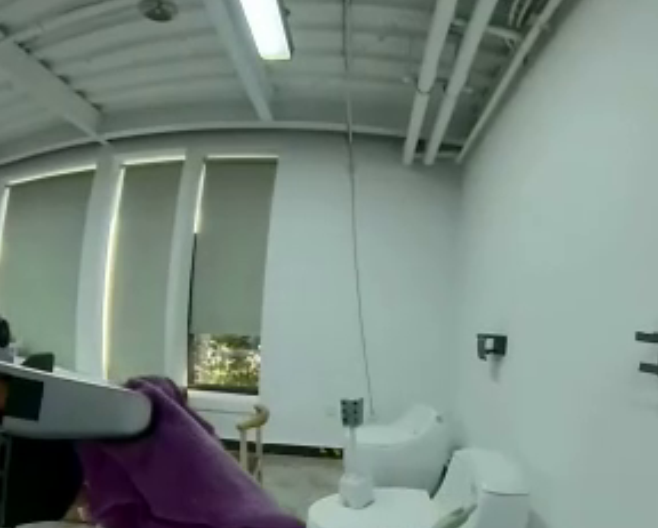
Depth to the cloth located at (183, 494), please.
The z-distance from the camera to the cloth located at (183, 494) is 0.16 m.
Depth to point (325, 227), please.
The z-distance from the camera to point (325, 227) is 2.98 m.
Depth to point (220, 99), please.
The z-distance from the camera to point (220, 99) is 3.08 m.
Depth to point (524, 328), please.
The z-distance from the camera to point (524, 328) is 1.31 m.
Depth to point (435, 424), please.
The z-distance from the camera to point (435, 424) is 1.80 m.
